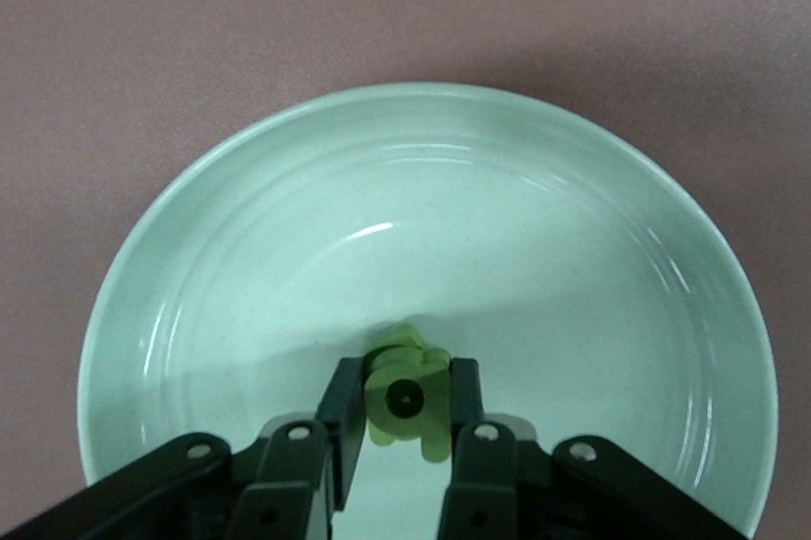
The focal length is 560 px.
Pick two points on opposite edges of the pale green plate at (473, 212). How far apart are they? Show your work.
Physical size ≈ 17.9 cm
Edge pixels: (110, 269), (760, 322)
Size in the image = √((760 − 110)² + (322 − 269)²) = 652 px
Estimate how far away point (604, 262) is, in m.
0.173
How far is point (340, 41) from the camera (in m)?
0.170
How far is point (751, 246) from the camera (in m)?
0.177
